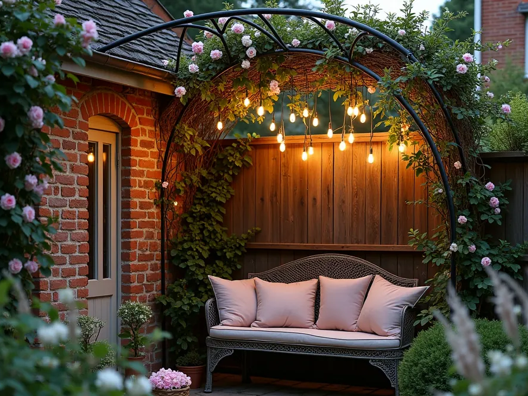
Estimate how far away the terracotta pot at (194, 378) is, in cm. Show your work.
Opposite edges: (176, 368), (205, 368)
Actual size ~ 24.4 cm
Size in the image = 205 - 176 = 29 px
Focal length ~ 700 px
Distance from the camera = focal length * actual size / size in the image = 700 * 24.4 / 29 = 589.0 cm
